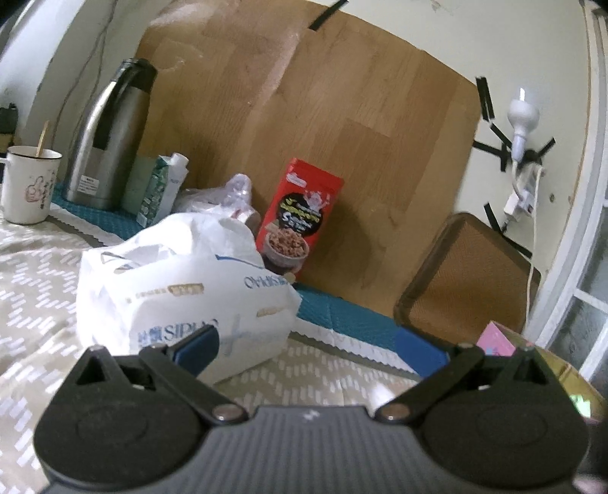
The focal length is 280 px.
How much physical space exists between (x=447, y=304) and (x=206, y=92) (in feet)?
2.08

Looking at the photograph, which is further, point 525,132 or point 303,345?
point 525,132

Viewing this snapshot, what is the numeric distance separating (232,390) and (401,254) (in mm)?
432

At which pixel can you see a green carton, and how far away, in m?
(162, 186), 0.376 m

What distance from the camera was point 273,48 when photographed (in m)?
0.42

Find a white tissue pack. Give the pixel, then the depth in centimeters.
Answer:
(182, 288), 13.1 centimeters

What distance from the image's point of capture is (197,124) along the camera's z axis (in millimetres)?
458

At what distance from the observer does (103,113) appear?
27.5 cm

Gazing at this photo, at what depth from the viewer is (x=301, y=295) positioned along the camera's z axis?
0.41 metres

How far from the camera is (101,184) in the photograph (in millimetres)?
346

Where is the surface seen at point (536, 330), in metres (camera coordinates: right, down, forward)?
(0.598, 0.188, 0.549)

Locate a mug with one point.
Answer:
[28,182]

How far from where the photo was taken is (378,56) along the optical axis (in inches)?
16.56

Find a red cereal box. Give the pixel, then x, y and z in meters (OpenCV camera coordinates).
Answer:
[298,224], at (-0.017, -0.049, 0.399)

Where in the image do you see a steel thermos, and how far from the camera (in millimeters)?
[110,137], 326 millimeters

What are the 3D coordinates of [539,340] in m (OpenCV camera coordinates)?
(0.604, 0.214, 0.540)

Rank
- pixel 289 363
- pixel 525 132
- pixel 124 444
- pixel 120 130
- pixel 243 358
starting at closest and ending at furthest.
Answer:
pixel 124 444 → pixel 243 358 → pixel 289 363 → pixel 120 130 → pixel 525 132

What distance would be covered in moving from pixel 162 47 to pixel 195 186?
33.1cm

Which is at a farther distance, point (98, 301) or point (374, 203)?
point (374, 203)

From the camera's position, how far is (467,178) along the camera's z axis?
491mm

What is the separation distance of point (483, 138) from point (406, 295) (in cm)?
37.4

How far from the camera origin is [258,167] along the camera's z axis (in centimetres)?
48.1
